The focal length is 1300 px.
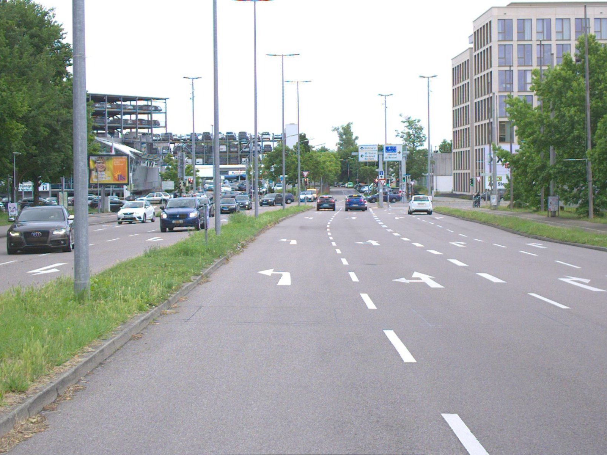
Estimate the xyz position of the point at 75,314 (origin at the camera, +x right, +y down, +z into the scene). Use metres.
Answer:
(-2.62, 1.00, 14.97)

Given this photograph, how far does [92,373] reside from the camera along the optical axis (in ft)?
36.5

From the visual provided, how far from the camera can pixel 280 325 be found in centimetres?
1586

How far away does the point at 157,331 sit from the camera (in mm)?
15005

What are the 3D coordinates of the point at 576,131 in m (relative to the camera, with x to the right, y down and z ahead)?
(15.26, -5.34, 72.45)

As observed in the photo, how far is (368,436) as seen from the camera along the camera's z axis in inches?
341

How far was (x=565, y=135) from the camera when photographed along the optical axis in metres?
73.1

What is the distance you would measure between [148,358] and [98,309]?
3.26 metres

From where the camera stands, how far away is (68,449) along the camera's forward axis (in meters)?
7.96

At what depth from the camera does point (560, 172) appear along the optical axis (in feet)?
242

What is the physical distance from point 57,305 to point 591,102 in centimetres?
6024

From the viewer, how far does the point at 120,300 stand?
1645 centimetres

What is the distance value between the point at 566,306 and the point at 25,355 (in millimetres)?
10646

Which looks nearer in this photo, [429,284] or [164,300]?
[164,300]

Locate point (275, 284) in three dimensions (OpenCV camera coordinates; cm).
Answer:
(-50, 101, 2330)

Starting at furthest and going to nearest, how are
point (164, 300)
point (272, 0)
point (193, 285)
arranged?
point (272, 0)
point (193, 285)
point (164, 300)

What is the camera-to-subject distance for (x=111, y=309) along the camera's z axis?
14.4 m

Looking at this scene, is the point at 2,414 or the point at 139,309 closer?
the point at 2,414

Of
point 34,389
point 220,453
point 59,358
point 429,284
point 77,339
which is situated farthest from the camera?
point 429,284

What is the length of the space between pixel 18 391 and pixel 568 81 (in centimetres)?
6899

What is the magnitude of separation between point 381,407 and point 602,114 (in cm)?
6539

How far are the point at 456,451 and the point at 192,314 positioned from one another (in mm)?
9292

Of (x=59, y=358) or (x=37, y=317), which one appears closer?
(x=59, y=358)
